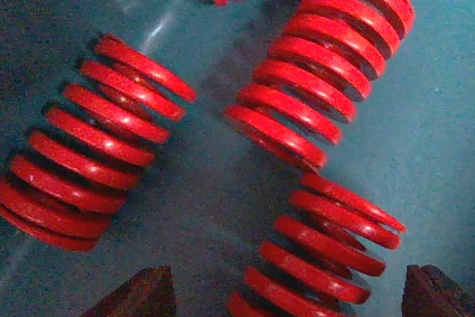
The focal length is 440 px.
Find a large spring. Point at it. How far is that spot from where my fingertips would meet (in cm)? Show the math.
Where the fingertips would meet: at (287, 286), depth ≈ 9.5 cm
Large spring: at (61, 192), depth ≈ 10.3 cm
Ahead = object depth - fingertip depth = 10.3 - 9.5 = 0.8 cm
Right of the fingertips ≈ -5.4 cm
Down from the fingertips ≈ -2.0 cm
Distance = sqrt(ahead^2 + right^2 + down^2) = sqrt(0.8^2 + (-5.4)^2 + (-2.0)^2) = 5.8 cm
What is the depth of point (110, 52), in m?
0.11
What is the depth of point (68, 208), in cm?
10.9
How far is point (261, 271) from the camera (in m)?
0.10
